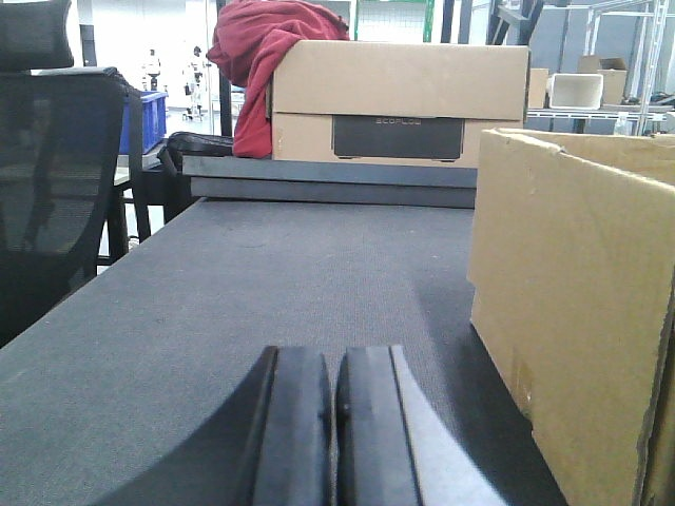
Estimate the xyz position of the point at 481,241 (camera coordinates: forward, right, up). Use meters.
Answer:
(0.466, 0.139, -0.010)

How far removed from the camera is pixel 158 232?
790 mm

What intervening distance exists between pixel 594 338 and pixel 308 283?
1.253ft

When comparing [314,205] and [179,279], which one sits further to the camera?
[314,205]

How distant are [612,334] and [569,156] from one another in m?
0.101

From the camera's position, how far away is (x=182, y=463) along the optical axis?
6.9cm

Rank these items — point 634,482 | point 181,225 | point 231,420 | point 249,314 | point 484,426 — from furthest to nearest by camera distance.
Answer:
point 181,225 → point 249,314 → point 484,426 → point 634,482 → point 231,420

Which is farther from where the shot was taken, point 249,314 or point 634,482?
point 249,314

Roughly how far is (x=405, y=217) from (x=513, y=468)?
1.905 feet

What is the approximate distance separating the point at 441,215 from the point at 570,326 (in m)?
0.620

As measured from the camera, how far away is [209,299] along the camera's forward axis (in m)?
0.557

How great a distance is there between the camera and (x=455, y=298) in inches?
22.53

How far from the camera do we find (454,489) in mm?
66

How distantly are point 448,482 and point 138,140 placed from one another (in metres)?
1.330

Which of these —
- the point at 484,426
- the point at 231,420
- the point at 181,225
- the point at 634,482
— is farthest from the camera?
the point at 181,225

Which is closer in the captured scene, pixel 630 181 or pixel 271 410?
pixel 271 410

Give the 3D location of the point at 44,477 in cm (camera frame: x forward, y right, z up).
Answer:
(31.2, -16.8, -14.8)

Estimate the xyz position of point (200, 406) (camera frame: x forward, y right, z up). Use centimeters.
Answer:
(38.1, -9.1, -12.9)

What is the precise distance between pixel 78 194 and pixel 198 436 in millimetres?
1037

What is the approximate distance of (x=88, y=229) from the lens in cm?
101.3

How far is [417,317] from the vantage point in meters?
0.528

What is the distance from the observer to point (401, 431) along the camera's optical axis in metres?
0.077

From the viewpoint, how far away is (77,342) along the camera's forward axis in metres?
0.468
